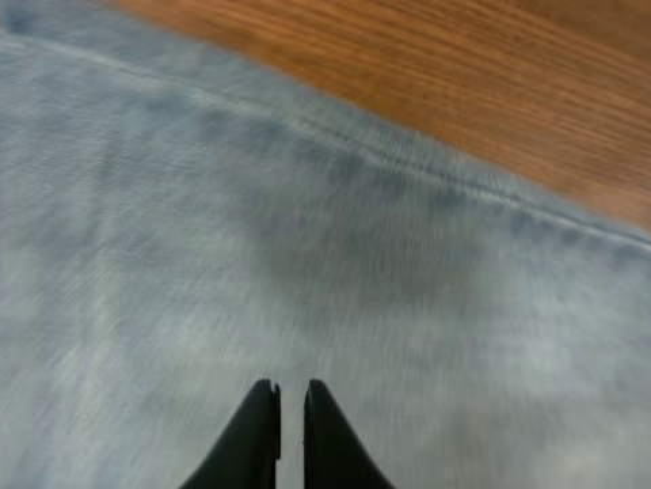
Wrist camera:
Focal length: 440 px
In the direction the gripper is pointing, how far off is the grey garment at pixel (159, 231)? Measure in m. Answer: The grey garment at pixel (159, 231): 0.042 metres.
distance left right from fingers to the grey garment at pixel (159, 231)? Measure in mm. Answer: 37 millimetres to the left, roughly.
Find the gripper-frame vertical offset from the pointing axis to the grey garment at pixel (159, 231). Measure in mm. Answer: Go 21 millimetres up.
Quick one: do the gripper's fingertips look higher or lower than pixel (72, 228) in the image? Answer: In the image, the gripper's fingertips appear lower than pixel (72, 228).
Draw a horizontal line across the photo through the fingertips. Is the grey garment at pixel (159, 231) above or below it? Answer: In the photo, the grey garment at pixel (159, 231) is above the fingertips.
